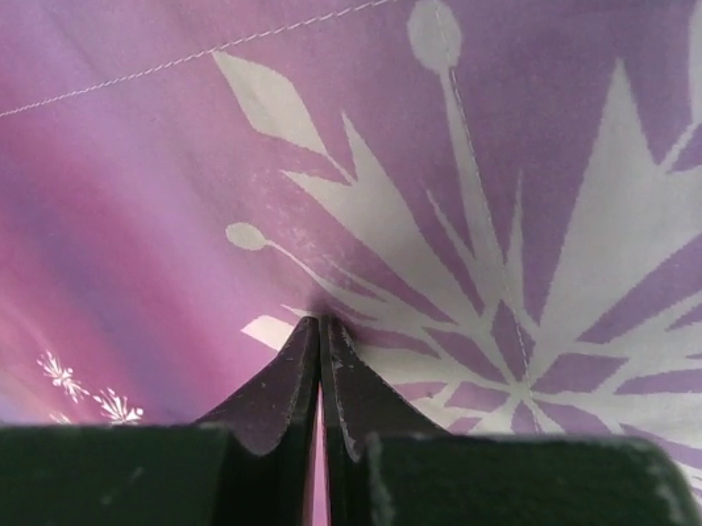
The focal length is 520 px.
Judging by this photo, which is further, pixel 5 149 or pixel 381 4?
pixel 5 149

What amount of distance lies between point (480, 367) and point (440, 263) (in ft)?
0.103

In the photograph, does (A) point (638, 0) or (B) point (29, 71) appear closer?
(A) point (638, 0)

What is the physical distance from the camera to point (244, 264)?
0.141 metres

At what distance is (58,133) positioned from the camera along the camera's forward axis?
14.2 centimetres

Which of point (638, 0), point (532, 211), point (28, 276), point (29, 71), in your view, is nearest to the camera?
point (638, 0)

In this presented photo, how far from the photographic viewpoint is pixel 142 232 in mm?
154

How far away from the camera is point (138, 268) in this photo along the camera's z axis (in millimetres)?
168

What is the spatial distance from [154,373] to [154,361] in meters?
0.011

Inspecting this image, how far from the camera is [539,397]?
0.403ft

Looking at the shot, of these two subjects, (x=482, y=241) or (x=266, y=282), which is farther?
(x=266, y=282)

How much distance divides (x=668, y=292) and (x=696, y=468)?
0.049 m

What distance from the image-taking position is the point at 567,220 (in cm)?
9.2

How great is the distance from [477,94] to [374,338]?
71mm

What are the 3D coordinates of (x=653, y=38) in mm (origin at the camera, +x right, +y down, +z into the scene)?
(41, -30, 70)

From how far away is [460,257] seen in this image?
107 millimetres

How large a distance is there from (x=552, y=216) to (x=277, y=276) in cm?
7.3

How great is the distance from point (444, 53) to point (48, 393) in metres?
0.331

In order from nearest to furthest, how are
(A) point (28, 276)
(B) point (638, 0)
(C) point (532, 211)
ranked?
(B) point (638, 0) < (C) point (532, 211) < (A) point (28, 276)

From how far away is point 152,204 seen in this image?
0.143 meters

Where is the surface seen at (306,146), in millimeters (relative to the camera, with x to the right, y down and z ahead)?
(-9, -24, 106)

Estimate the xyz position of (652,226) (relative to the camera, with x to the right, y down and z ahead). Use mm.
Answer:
(50, -6, 86)

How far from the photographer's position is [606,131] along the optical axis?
8.0cm
